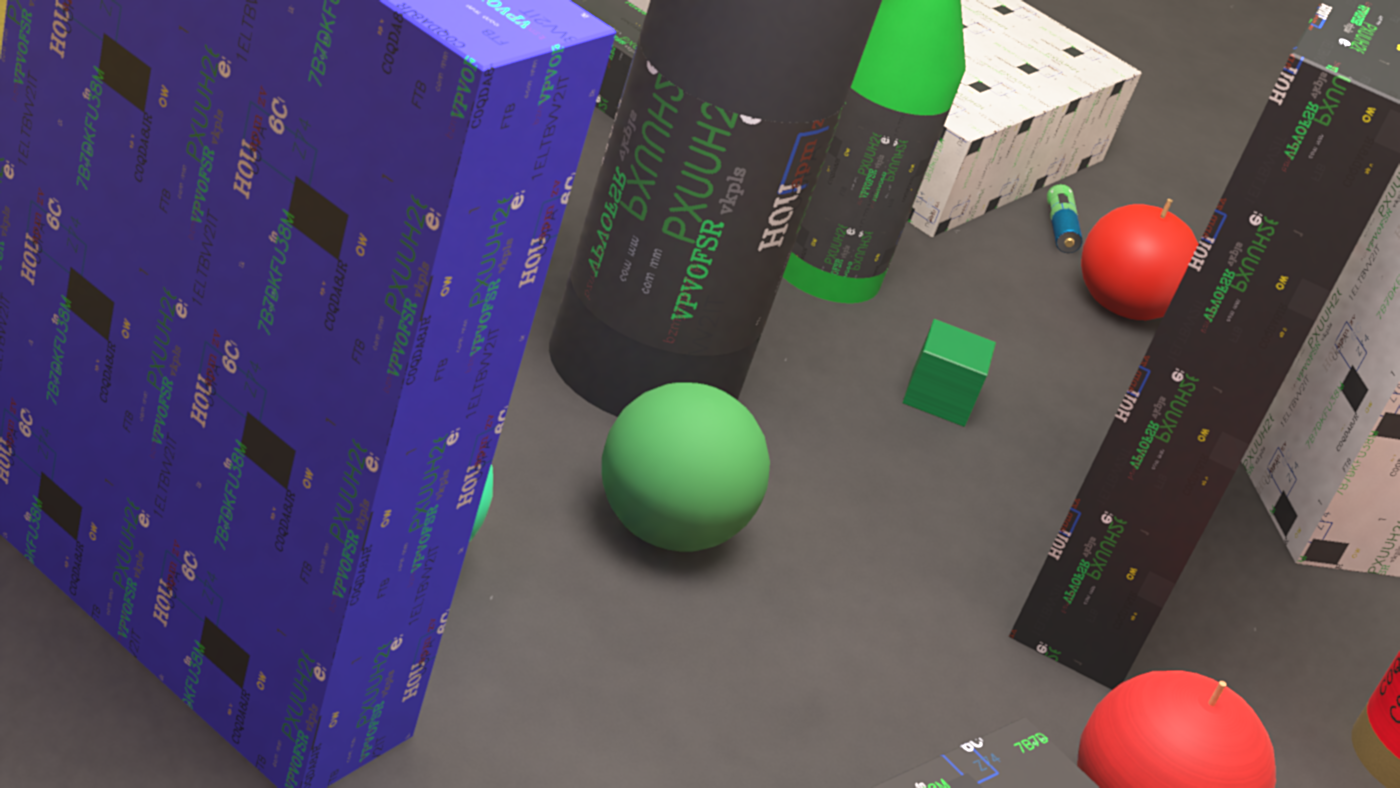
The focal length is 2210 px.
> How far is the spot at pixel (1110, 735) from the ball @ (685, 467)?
186mm
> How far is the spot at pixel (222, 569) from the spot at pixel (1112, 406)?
507mm
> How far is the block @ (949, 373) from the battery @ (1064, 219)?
214mm
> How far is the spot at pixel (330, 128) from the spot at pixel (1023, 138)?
628mm
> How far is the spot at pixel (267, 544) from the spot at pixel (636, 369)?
273mm
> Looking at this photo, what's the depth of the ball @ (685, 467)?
844mm
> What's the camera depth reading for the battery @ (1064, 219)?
1186mm
